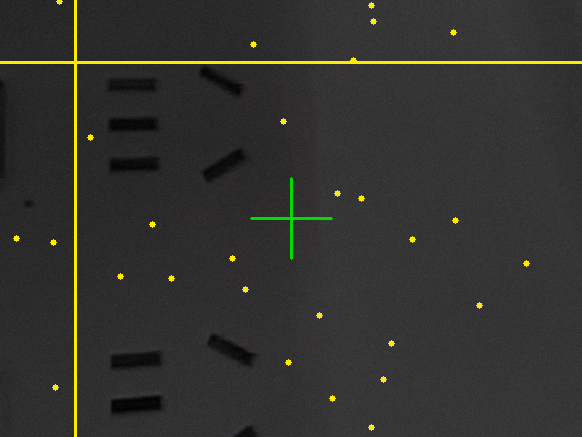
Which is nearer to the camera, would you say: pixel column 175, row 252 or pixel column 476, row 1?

That's pixel column 175, row 252.

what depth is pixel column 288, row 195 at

It's 18 cm away.

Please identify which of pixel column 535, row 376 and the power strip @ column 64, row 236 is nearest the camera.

The power strip @ column 64, row 236, by the look of it.

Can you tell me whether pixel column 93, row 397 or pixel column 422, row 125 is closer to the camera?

Closer: pixel column 93, row 397

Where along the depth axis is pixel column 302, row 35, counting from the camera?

Pixel column 302, row 35 sits about 18 cm away.

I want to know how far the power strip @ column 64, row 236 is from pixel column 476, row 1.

About 10 cm apart.

